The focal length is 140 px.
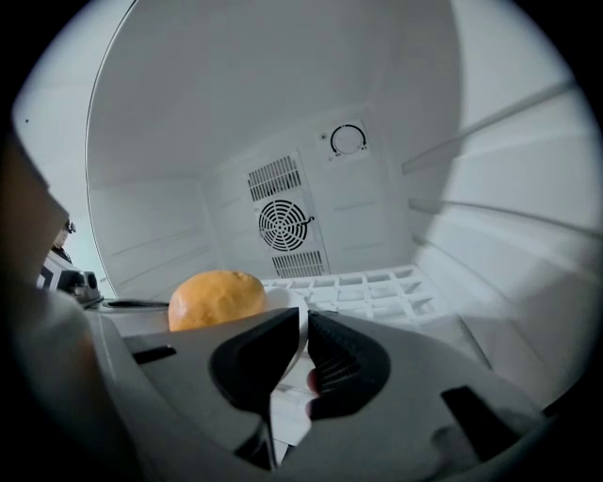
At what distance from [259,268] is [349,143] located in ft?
0.83

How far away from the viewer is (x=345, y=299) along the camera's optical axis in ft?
0.47

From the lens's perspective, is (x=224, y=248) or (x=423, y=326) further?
(x=224, y=248)

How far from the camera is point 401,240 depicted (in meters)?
0.17

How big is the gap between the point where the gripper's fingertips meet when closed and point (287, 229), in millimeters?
119

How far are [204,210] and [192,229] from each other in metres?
0.05

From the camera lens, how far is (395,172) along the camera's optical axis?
0.483 feet

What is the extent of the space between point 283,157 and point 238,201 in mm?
108

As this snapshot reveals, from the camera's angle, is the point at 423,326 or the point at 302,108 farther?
the point at 302,108

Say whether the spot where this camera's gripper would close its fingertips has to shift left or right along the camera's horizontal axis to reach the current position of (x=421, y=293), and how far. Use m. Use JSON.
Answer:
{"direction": "right", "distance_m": 0.123}

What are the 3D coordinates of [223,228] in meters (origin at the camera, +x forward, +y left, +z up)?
(0.260, 0.157, 0.020)

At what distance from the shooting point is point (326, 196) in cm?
18.9

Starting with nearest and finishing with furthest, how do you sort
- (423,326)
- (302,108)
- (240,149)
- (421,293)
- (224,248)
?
(423,326), (421,293), (302,108), (240,149), (224,248)

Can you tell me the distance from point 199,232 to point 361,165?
11.96 inches

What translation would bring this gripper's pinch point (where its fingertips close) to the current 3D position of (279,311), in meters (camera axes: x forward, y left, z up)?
(-0.006, 0.011, -0.002)

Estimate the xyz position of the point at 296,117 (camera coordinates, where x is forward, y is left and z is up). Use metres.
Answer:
(0.158, 0.009, 0.164)

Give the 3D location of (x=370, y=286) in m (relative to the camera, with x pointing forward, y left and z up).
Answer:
(0.151, -0.079, -0.056)

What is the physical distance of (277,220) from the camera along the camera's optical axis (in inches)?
8.08

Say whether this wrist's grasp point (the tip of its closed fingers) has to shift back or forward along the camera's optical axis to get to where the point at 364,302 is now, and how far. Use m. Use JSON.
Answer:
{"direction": "forward", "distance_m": 0.023}

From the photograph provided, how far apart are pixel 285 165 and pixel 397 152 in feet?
0.48

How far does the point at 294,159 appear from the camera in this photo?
18.7cm

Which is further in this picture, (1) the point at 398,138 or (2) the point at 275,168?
(2) the point at 275,168

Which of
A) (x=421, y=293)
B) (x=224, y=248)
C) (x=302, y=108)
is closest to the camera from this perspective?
(x=421, y=293)

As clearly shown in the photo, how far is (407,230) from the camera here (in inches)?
6.18

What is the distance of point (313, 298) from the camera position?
0.16m

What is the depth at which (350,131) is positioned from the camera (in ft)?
0.50

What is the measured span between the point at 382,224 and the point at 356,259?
2.44 inches
